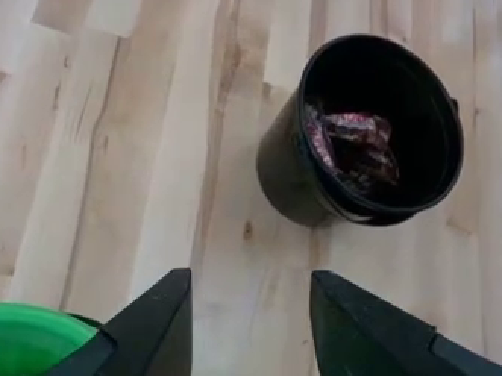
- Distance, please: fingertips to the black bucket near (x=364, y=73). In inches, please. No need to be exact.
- 14 in.
